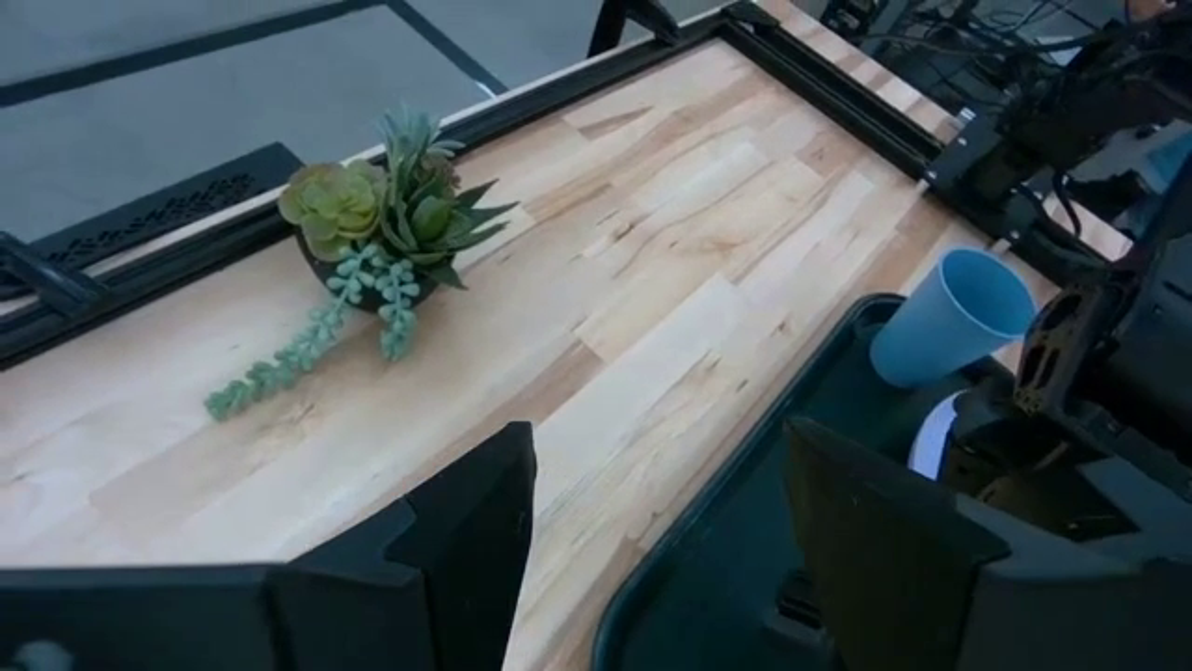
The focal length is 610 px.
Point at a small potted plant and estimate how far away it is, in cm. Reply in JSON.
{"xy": [386, 220], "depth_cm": 36.1}
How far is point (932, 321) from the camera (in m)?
0.451
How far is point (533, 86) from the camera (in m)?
0.589
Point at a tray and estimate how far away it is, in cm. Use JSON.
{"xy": [690, 616], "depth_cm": 36.7}
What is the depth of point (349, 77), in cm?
179.2
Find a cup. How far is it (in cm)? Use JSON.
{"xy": [971, 327], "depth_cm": 42.6}
